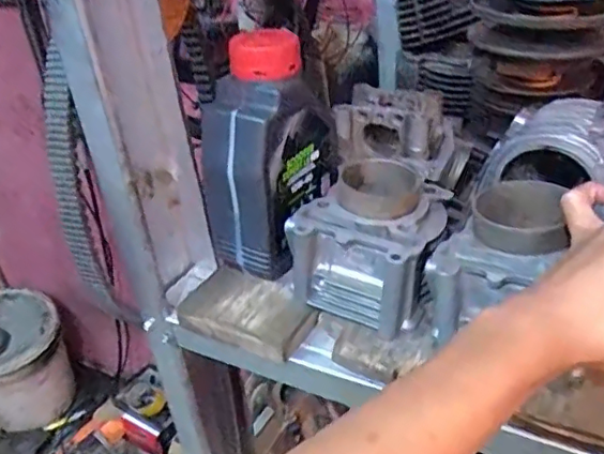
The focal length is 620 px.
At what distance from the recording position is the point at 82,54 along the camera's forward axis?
0.395 m

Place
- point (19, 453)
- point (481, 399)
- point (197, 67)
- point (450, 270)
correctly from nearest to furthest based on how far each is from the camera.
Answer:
point (481, 399) → point (450, 270) → point (197, 67) → point (19, 453)

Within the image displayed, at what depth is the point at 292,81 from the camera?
0.461m

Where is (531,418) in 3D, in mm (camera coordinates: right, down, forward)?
(144, 119, 389)

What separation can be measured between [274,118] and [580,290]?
23.7cm

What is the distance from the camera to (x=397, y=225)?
46.2 centimetres

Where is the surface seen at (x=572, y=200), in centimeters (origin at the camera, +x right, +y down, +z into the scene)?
(16.7, -1.6, 38.3)

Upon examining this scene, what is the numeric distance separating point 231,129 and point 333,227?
105mm

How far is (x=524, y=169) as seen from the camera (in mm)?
528

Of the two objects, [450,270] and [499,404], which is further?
[450,270]

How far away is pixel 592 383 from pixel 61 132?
0.407 meters

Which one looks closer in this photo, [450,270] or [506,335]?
[506,335]

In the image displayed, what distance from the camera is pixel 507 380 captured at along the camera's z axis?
1.023ft

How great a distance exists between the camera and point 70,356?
67.80 inches

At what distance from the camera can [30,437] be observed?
5.694ft

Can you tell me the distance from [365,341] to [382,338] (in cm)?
1.4

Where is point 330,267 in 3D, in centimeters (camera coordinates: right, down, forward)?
(2.2, 3.1, 47.6)

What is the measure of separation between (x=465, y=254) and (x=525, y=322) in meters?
0.115

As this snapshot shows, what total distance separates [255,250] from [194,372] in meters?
0.195

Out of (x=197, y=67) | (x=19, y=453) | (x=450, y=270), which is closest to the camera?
(x=450, y=270)

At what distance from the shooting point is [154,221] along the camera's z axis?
20.95 inches

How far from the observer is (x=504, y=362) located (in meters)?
0.316

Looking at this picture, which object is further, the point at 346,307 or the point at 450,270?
the point at 346,307
